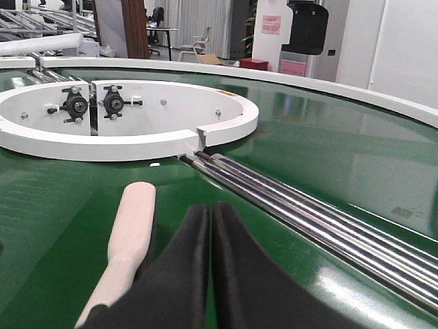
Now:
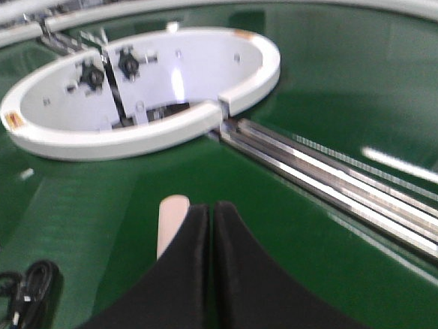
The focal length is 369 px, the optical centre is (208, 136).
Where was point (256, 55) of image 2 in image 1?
[236, 107]
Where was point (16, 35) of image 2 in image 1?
[9, 61]
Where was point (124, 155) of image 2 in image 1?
[94, 160]
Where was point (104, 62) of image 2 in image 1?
[91, 94]
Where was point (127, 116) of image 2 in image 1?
hidden
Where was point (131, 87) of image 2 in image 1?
[111, 124]
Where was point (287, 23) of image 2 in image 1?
[268, 97]
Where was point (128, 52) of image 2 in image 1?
[116, 90]
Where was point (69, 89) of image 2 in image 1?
[49, 111]
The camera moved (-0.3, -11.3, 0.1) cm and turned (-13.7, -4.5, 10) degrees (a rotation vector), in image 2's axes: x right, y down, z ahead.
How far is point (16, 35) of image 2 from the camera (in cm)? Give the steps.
In image 1: (9, 61)
Lens distortion: small
With the camera's turn undone = (9, 61) rotated by (13.7, 4.5, -10) degrees = (15, 4)
Parallax in y = 4 − 35 = -31 px
Pixels from centre = 4 − 136 = -132 px
Depth = (focal length × move down − pixels from centre × move ahead) ÷ parallax = (369 × (-11.3) − (-132) × 0.1) ÷ (-31) = (-4169.7 − (-13.2)) ÷ (-31) = -4156.5 ÷ (-31) = 134.1 cm
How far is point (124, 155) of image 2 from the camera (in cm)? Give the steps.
In image 1: (94, 160)
Lens distortion: small
With the camera's turn undone = (94, 160) rotated by (13.7, 4.5, -10) degrees = (122, 89)
Parallax in y = 89 − 155 = -66 px
Pixels from centre = 89 − 136 = -47 px
Depth = (focal length × move down − pixels from centre × move ahead) ÷ parallax = (369 × (-11.3) − (-47) × 0.1) ÷ (-66) = (-4169.7 − (-4.7)) ÷ (-66) = -4165 ÷ (-66) = 63.1 cm
